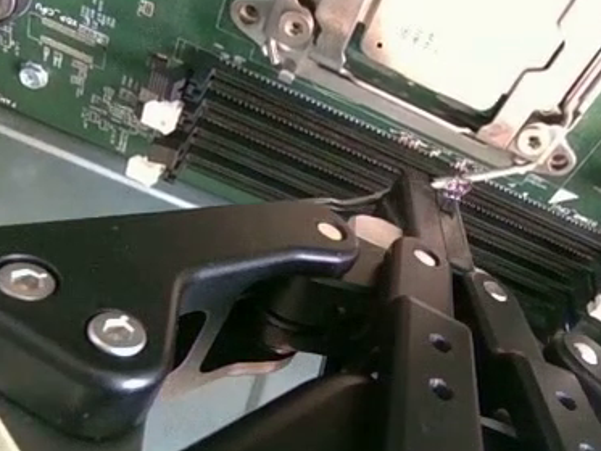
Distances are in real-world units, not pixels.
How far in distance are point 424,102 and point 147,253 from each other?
0.347 ft

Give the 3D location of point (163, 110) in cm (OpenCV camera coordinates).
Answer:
(-3.5, -3.0, 17.2)

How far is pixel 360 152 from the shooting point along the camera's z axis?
18.6 centimetres

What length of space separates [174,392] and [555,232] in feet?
0.447

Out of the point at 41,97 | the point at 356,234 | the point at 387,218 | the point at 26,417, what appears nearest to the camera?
the point at 26,417

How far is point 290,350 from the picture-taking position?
11.0cm

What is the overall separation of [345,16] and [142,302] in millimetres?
101

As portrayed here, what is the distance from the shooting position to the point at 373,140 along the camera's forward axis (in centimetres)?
18.1

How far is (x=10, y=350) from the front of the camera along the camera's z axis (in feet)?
0.228

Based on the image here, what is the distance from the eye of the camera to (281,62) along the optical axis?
0.562 ft

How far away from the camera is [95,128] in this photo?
20.3 cm

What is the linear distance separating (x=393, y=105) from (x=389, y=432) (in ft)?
0.390

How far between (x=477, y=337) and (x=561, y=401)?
20 mm

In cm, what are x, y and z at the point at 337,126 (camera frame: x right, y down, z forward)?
(1.1, -2.8, 18.1)

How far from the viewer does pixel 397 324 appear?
9.1cm

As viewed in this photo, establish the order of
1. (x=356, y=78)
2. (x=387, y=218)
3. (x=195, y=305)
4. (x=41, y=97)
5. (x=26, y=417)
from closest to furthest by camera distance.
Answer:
1. (x=26, y=417)
2. (x=195, y=305)
3. (x=387, y=218)
4. (x=356, y=78)
5. (x=41, y=97)

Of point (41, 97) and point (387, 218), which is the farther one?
point (41, 97)

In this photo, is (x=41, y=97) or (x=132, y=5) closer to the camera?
(x=132, y=5)

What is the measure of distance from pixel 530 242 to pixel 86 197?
0.135 metres

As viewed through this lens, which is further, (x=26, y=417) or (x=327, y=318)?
(x=327, y=318)

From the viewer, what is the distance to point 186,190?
20.9 centimetres

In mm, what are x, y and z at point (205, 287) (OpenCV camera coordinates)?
(-13, 9, 92)

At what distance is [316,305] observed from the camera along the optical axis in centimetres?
10.8
